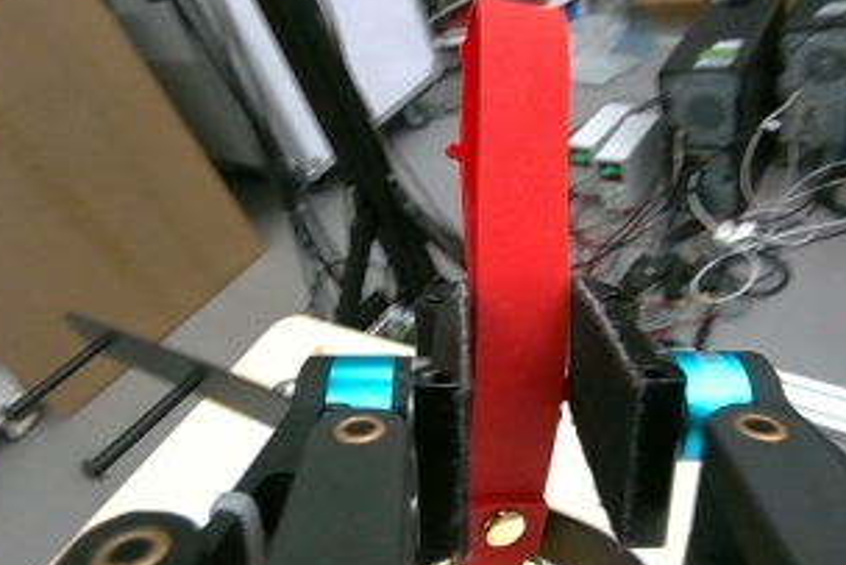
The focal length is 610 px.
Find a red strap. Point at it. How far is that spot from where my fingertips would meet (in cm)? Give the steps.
Where the fingertips would meet: at (505, 357), depth ≈ 11.2 cm
Red strap: at (513, 123), depth ≈ 9.7 cm
Ahead = object depth - fingertip depth = 9.7 - 11.2 = -1.5 cm
Right of the fingertips ≈ 0.0 cm
Down from the fingertips ≈ -3.9 cm
Total distance = √(ahead² + right² + down²) = √((-1.5)² + 0.0² + (-3.9)²) = 4.2 cm
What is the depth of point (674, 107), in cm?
123.3
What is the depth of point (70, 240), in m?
1.461
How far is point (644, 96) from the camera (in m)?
1.806
